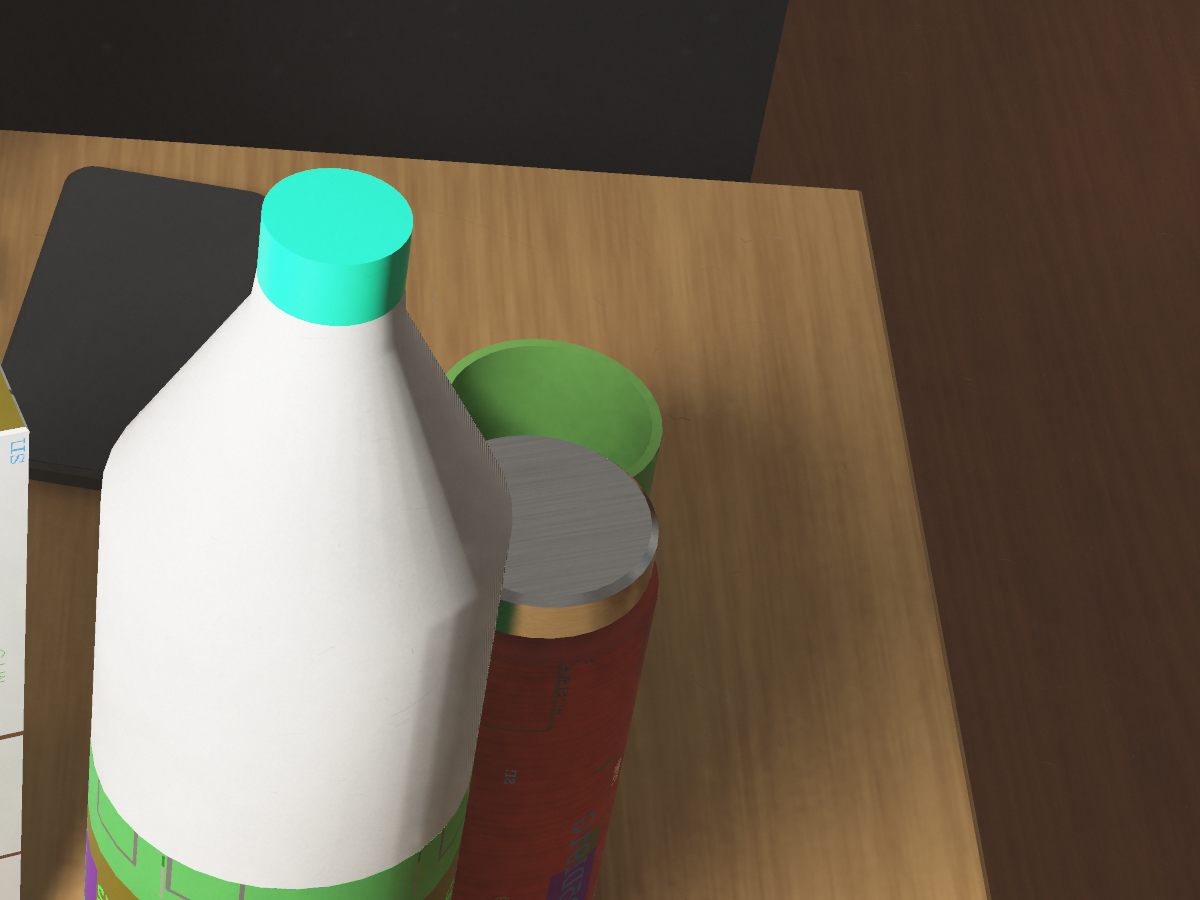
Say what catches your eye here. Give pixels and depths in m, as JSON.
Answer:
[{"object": "bottle", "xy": [296, 588], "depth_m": 0.656}]

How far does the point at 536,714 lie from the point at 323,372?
0.19m

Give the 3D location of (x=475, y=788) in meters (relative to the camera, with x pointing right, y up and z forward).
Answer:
(-0.032, -0.087, 0.834)

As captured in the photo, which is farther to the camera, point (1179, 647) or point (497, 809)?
point (1179, 647)

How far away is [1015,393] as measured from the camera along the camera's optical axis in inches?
84.50

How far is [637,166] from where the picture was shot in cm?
146.1

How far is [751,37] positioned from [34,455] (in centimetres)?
50.6

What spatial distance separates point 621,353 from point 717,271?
60mm

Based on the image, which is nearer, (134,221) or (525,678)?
(525,678)

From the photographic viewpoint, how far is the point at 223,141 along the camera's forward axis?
4.717 feet

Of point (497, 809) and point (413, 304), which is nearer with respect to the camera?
point (497, 809)

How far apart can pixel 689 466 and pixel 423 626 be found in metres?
0.40

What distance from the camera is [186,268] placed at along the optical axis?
3.556 feet

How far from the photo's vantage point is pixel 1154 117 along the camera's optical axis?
2396 millimetres

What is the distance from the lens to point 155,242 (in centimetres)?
109.2

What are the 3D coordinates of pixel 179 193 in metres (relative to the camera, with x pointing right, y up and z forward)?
(-0.145, 0.088, 1.112)

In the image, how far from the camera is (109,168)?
111.7cm

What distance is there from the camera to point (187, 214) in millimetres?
1104
